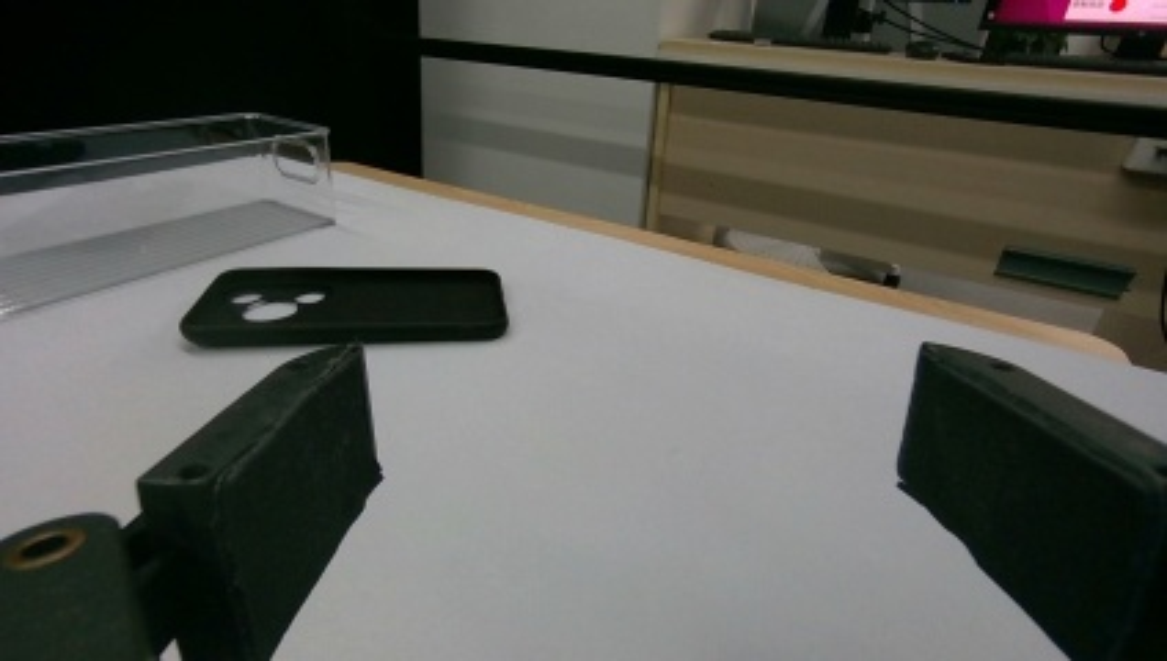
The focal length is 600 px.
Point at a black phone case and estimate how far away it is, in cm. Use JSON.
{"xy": [265, 307], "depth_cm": 34.5}
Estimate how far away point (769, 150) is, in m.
1.388
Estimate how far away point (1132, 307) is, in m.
1.153
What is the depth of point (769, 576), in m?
0.196
